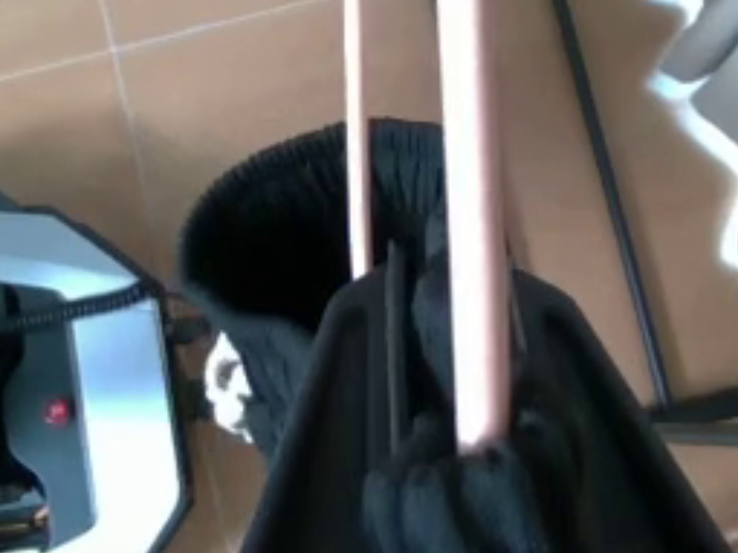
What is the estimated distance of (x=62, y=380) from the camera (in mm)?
1045

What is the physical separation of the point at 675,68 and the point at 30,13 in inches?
33.81

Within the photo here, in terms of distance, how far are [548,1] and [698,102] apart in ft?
0.79

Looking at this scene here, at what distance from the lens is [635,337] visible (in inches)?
47.71

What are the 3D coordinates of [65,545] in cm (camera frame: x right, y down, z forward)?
(-33.8, 30.0, 102.1)

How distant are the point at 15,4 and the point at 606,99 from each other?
80.1 cm

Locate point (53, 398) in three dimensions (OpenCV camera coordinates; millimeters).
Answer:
(-355, 138, 1047)

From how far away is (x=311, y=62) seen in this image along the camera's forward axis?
127.5 cm

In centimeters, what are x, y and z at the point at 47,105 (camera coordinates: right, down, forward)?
(-43.0, -22.6, 127.4)

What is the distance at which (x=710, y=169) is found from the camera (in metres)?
1.24

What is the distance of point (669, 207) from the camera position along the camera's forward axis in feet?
4.06

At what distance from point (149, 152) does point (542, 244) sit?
0.54 meters

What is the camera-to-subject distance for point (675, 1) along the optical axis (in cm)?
126.7

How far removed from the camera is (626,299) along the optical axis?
1218mm

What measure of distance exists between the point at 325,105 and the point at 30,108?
395mm

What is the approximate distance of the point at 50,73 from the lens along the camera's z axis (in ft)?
4.20

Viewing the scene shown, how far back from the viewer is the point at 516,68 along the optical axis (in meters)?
1.26
